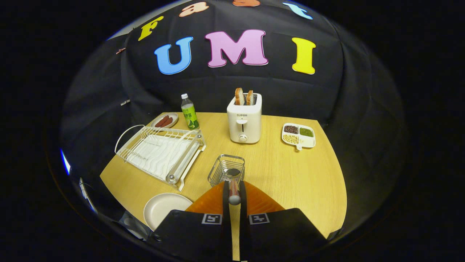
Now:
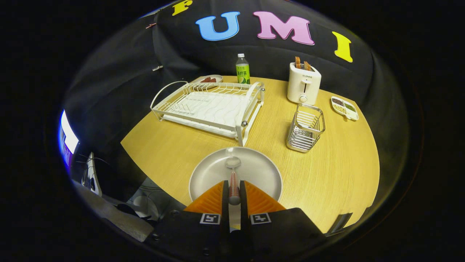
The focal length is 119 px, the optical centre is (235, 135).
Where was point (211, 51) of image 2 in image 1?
[168, 86]
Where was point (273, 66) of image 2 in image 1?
[225, 98]
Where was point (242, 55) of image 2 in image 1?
[186, 96]
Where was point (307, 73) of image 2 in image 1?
[243, 110]
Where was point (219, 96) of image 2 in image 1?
[169, 141]
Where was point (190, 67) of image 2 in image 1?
[154, 102]
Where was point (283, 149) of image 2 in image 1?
hidden
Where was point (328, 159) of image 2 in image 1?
hidden
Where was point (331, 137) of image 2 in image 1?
[272, 176]
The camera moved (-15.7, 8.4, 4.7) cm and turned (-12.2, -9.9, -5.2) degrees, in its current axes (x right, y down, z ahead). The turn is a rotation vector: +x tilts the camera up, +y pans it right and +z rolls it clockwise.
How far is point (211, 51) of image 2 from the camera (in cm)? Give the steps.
In image 1: (168, 86)
Lens distortion: too large to triangulate
Estimated depth ≈ 63.9 cm
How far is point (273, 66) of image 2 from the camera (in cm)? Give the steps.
In image 1: (225, 98)
Lens distortion: too large to triangulate
Estimated depth ≈ 62.6 cm
